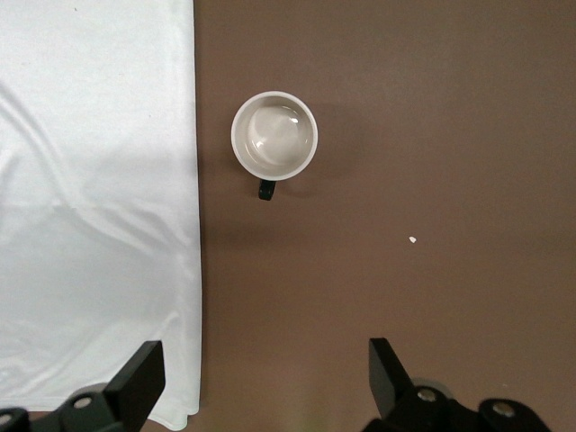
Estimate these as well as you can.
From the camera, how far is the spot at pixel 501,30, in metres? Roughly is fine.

0.42

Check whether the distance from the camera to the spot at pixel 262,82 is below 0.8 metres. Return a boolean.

True

